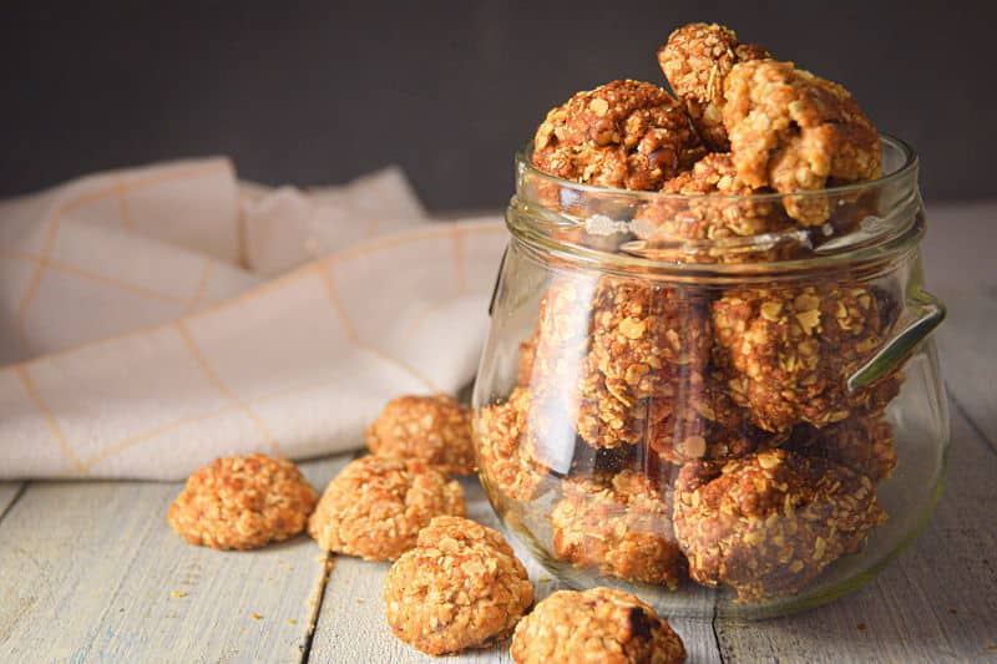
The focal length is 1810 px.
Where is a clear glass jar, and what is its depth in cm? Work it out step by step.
Position in the image: (713, 388)
Edges: (474, 395), (941, 388)
Size in the image = sqrt((941 - 474)^2 + (395 - 388)^2) = 467 px
True size ≈ 11.1 cm
Distance = focal length * true size / size in the image = 1810 * 11.1 / 467 = 43.0 cm
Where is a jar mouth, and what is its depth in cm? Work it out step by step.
Position in the image: (742, 254)
Edges: (510, 224), (921, 221)
Size in the image = sqrt((921 - 510)^2 + (224 - 221)^2) = 411 px
True size ≈ 9.6 cm
Distance = focal length * true size / size in the image = 1810 * 9.6 / 411 = 42.3 cm
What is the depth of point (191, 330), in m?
0.609
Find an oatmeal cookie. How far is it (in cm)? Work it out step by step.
Position in the image: (769, 520)
Edges: (677, 532), (879, 507)
Size in the image = sqrt((879 - 677)^2 + (532 - 507)^2) = 204 px
True size ≈ 4.8 cm
Distance = focal length * true size / size in the image = 1810 * 4.8 / 204 = 42.6 cm
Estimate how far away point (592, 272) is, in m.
0.434
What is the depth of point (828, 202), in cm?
40.9
